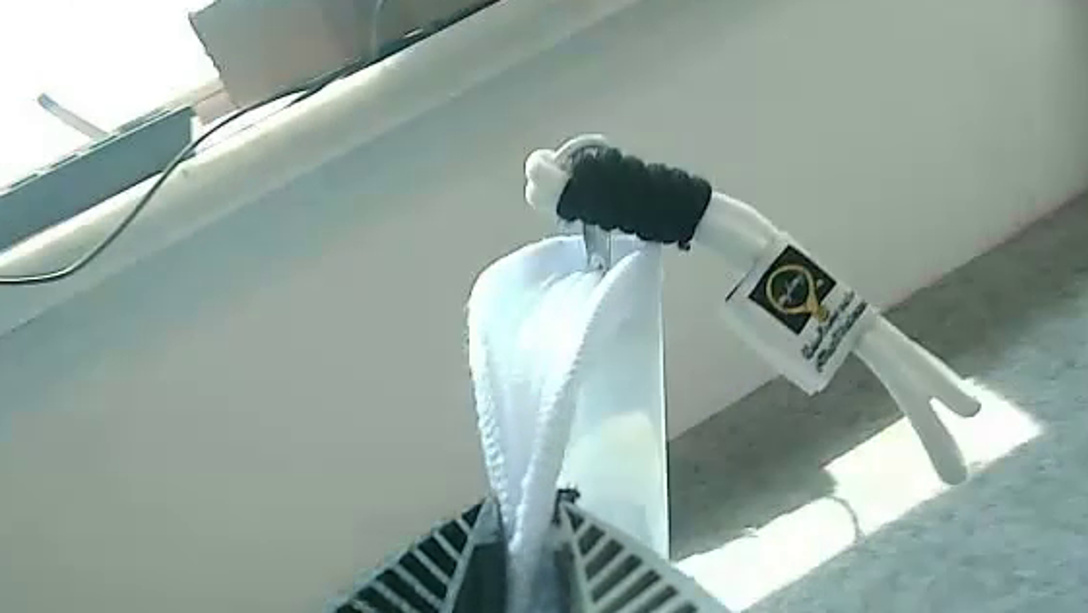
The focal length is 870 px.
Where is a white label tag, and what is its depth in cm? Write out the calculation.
Pixel: (792, 311)
Endpoints: (764, 355), (830, 276)
Span in pixels = √((830 − 764)² + (355 − 276)²) = 103 px
Physical span ≈ 2.4 cm
Depth = focal length × physical span ÷ span in pixels = 870 × 2.4 ÷ 103 = 20.3 cm
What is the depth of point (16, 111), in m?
0.75
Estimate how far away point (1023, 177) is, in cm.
55.8
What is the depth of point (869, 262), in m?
0.55
